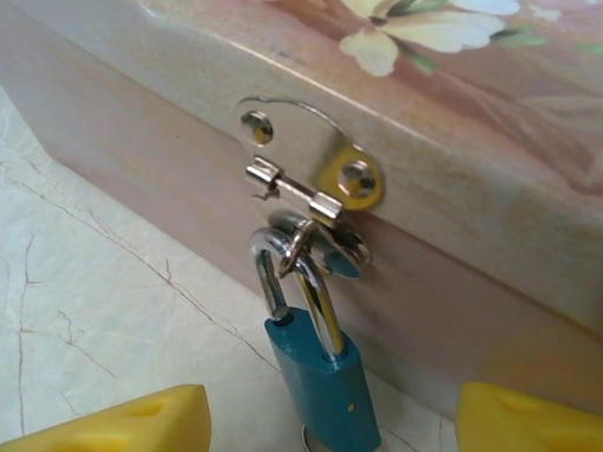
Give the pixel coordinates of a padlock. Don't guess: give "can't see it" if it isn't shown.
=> (320, 383)
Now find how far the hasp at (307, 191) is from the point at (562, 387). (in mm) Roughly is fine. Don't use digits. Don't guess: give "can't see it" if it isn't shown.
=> fifty-two millimetres
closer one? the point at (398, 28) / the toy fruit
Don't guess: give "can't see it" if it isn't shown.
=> can't see it
